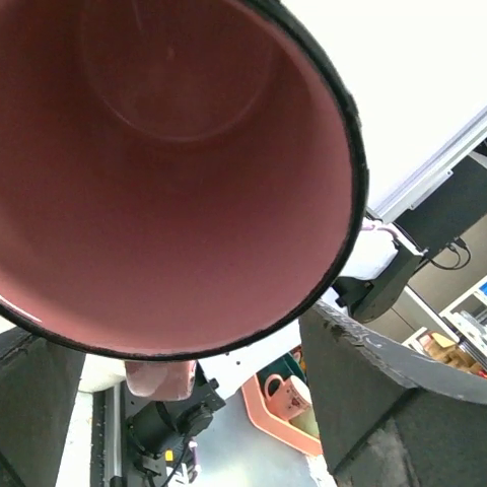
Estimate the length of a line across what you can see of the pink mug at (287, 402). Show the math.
Actual size ≈ 8.0 cm
Edges: (287, 379), (287, 420)
Apparent size = 420 − 379 = 41 px
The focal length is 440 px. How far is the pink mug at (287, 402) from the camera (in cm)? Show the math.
Depth = focal length × actual size ÷ apparent size = 440 × 8.0 ÷ 41 = 85.9 cm
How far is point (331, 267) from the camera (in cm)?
7.8
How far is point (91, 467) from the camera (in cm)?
51.9
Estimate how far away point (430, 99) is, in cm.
77.4
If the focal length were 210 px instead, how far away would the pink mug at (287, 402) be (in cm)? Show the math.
Depth = focal length × actual size ÷ apparent size = 210 × 8.0 ÷ 41 = 41.0 cm
